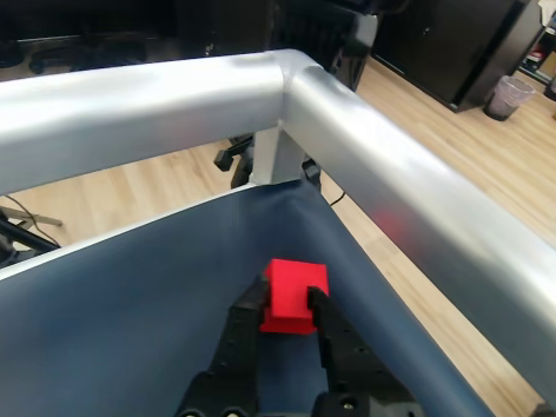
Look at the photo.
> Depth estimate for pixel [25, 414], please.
about 112 millimeters
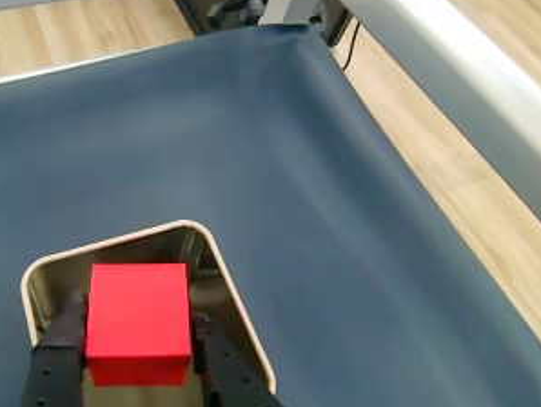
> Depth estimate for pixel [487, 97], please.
about 262 millimeters
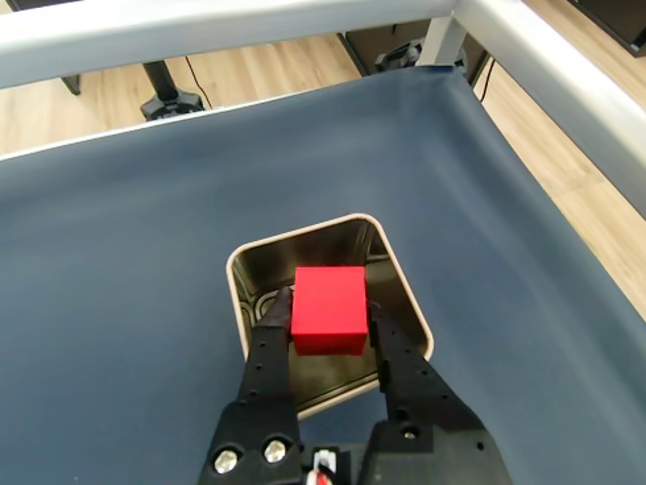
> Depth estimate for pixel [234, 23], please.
about 212 millimeters
